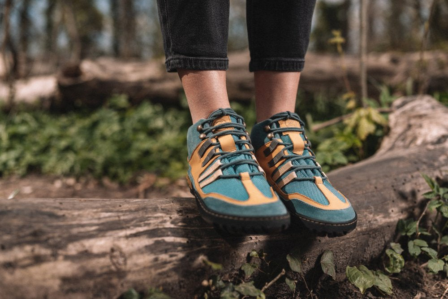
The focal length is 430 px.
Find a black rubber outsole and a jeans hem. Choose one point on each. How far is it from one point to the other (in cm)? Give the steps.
Black rubber outsole: at (242, 222), depth ≈ 58.7 cm
Jeans hem: at (196, 63), depth ≈ 65.8 cm
Difference across the image ≈ 24.0 cm
Depth difference = 65.8 − 58.7 = 7.1 cm
Total distance = √(difference across the image² + depth difference²) = √(24.0² + 7.1²) = 25.0 cm
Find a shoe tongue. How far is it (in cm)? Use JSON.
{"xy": [235, 138], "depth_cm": 69.0}
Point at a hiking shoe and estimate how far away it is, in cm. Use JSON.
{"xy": [230, 178], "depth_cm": 64.4}
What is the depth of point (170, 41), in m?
0.663
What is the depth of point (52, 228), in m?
0.579
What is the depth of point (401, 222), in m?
0.778
